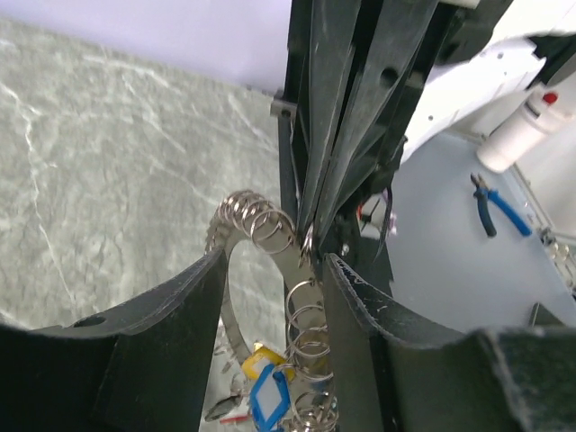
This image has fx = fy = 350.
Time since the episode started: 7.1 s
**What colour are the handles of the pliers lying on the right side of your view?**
Blue

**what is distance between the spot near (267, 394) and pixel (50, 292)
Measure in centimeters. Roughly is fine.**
27 cm

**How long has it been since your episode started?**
It has been 7.1 seconds since the episode started.

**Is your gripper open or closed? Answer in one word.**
Open

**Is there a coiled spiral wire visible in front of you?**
Yes, there is a coiled spiral wire in front of you.

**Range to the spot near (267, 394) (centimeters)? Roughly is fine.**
16 cm

